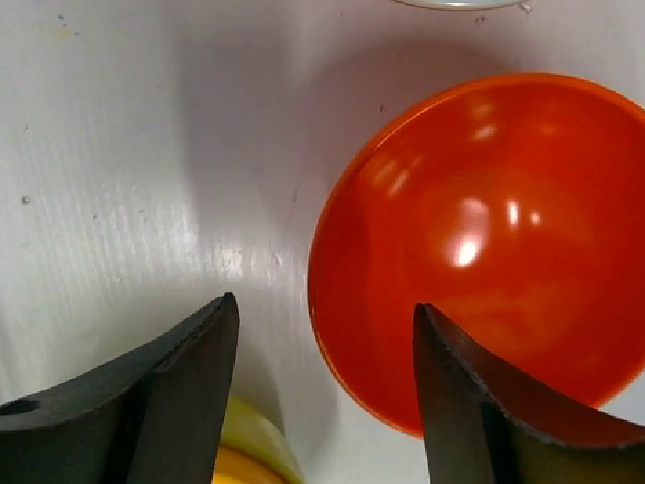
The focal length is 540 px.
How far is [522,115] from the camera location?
5.84 inches

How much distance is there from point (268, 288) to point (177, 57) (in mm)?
86

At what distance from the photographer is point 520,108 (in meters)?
0.14

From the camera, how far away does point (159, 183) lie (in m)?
0.19

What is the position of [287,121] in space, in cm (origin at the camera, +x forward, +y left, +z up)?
(18.5, 1.2, 4.1)

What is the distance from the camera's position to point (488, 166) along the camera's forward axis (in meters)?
0.17

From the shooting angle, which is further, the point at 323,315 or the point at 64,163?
the point at 64,163

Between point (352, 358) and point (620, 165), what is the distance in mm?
97

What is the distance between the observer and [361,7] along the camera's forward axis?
174 mm

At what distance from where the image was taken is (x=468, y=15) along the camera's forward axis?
17.7 cm

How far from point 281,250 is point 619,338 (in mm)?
119

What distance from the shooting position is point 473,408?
79 millimetres

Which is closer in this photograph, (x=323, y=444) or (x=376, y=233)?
(x=376, y=233)

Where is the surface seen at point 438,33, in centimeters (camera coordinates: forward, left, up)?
(17.8, -3.8, 6.9)

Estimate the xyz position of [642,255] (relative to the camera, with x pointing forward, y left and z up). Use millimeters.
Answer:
(163, -100, -4)

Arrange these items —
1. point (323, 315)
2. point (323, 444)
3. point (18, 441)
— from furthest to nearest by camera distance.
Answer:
point (323, 444) > point (323, 315) > point (18, 441)

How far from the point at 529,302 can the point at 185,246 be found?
0.12 meters

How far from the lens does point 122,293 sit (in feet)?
0.67

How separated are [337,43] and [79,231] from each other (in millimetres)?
111

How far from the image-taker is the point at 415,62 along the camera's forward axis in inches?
7.12

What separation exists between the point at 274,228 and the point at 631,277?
12.1cm

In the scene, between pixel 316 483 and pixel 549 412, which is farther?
pixel 316 483

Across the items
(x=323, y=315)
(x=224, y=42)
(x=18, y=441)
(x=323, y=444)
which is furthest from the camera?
(x=323, y=444)
